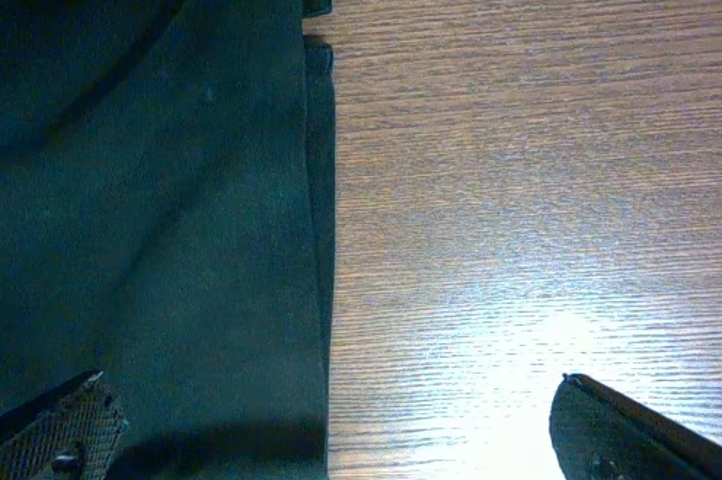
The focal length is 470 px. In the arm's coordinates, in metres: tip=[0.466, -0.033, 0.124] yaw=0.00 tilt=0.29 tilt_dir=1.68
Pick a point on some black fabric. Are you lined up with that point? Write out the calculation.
Black fabric: pixel (102, 96)
Spot straight below the gripper: (344, 260)
Offset right in the image: about -0.112 m
Offset up in the image: about 0.077 m
Image right, in the arm's axes = (cos(yaw), sin(yaw)) = (cos(0.00), sin(0.00)) = (1.000, 0.000)
Image up, in the arm's axes = (-sin(yaw), cos(yaw)) = (0.000, 1.000)
Move = offset right * image right + offset up * image up = -0.112 * (1.000, 0.000) + 0.077 * (0.000, 1.000) = (-0.112, 0.077) m
Goal = tip + move = (0.466, -0.033) + (-0.112, 0.077) = (0.354, 0.044) m
Distance to move = sqrt((-0.112)^2 + 0.077^2) = 0.136 m
Lined up (within 0.02 m)? 0.136 >= 0.02, so no
